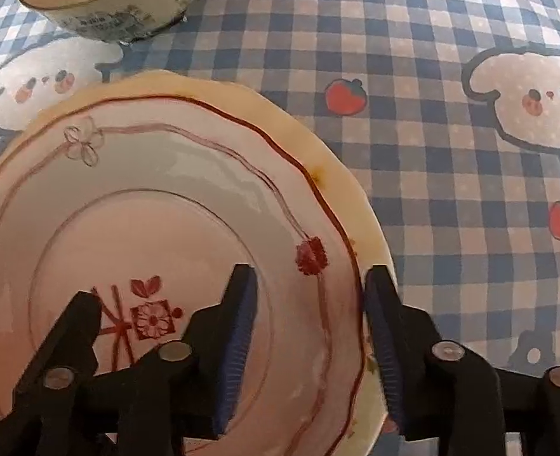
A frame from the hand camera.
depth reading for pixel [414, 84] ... 19.8 cm
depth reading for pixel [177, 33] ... 21.4 cm
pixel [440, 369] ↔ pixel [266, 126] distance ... 10.0 cm
